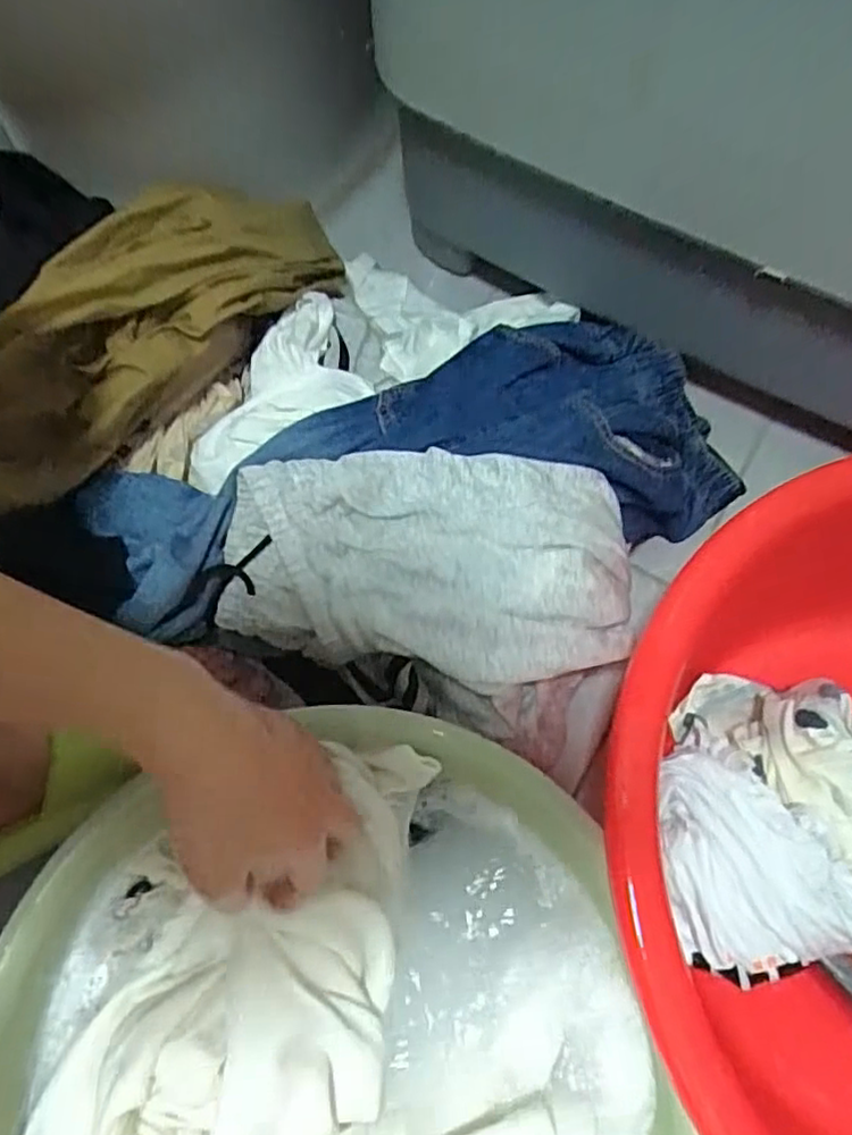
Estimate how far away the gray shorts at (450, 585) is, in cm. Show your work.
Opposite edges: (222, 551), (631, 590)
True size ≈ 29.1 cm
Size in the image = √((631 - 222)² + (590 - 551)²) = 411 px
Focal length ≈ 740 px
Depth = focal length × true size / size in the image = 740 × 29.1 / 411 = 52.4 cm
